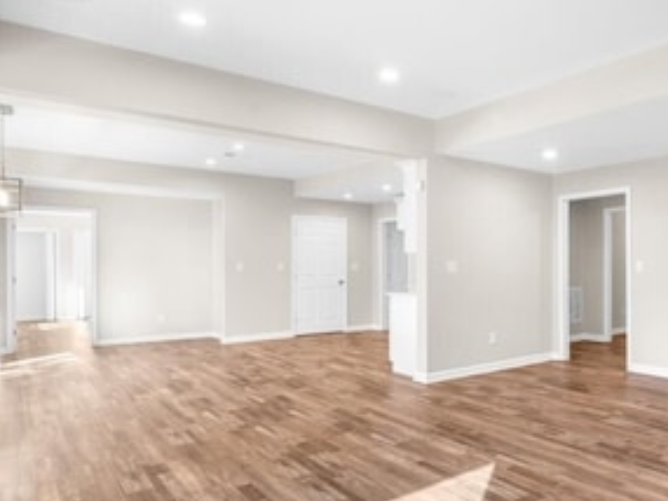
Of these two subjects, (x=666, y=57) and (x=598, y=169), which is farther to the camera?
(x=598, y=169)

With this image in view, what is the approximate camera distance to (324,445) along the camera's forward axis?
379 cm

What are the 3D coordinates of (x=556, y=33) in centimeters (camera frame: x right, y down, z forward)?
(150, -145, 333)

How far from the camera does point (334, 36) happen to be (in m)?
3.75

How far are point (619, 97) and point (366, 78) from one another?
2028mm

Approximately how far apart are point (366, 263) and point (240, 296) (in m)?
2.44

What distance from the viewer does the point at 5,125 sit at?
6.99 metres

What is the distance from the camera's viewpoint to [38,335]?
444 inches

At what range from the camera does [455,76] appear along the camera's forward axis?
429cm

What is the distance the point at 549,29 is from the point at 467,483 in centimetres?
287

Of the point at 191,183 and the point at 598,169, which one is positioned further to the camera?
the point at 191,183

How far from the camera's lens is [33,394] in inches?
243

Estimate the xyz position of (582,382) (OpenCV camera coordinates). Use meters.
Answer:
(2.59, 1.38, 5.02)

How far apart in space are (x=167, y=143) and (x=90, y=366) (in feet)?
9.48

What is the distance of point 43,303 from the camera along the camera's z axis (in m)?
15.4

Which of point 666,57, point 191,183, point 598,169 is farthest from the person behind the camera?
point 191,183

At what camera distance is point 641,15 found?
2.92 meters

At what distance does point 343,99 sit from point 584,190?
3.14m

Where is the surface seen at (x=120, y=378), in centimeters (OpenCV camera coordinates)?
(-213, 142, 674)

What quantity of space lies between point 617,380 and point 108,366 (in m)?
6.08

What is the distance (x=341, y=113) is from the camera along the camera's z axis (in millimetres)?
5104

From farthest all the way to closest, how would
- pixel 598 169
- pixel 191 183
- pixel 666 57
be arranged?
pixel 191 183 → pixel 598 169 → pixel 666 57

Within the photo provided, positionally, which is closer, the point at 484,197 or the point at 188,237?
the point at 484,197
